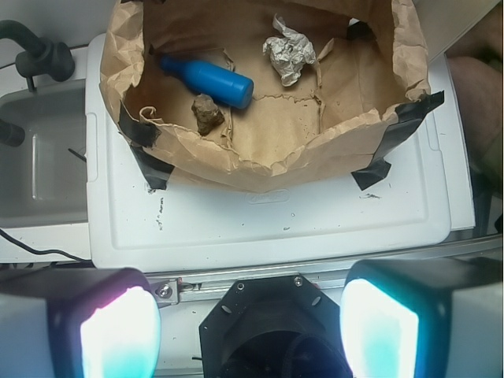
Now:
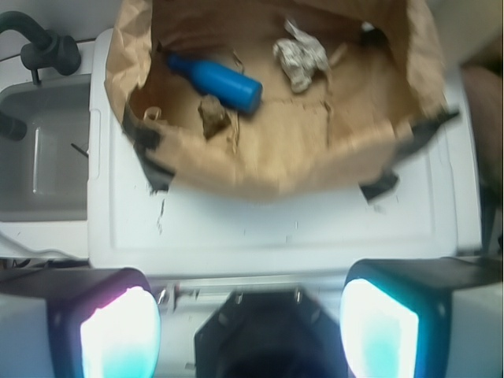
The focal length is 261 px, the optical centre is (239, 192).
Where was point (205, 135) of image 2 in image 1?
[199, 132]
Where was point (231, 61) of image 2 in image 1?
[222, 60]
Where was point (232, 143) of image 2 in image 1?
[227, 139]
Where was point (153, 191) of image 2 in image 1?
[151, 190]
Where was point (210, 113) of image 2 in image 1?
[204, 111]
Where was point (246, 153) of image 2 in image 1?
[241, 148]
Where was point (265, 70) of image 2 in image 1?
[256, 68]
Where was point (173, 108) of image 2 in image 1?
[167, 108]
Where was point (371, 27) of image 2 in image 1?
[356, 21]
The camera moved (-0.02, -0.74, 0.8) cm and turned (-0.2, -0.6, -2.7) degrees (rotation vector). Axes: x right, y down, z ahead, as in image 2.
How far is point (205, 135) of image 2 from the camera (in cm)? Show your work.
Match in image 1: (199, 132)
Lens distortion: small
Without the rotation = (199, 132) rotated by (0.2, 0.6, 2.7) degrees = (205, 129)
Shift in y = 129 − 135 = -6 px, too small to triangulate
Depth by eye ≈ 27.6 cm
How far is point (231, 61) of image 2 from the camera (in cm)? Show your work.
Match in image 1: (222, 60)
Lens distortion: small
Without the rotation = (222, 60) rotated by (0.2, 0.6, 2.7) degrees = (231, 58)
Shift in y = 58 − 61 = -3 px, too small to triangulate
Depth by eye ≈ 29.3 cm
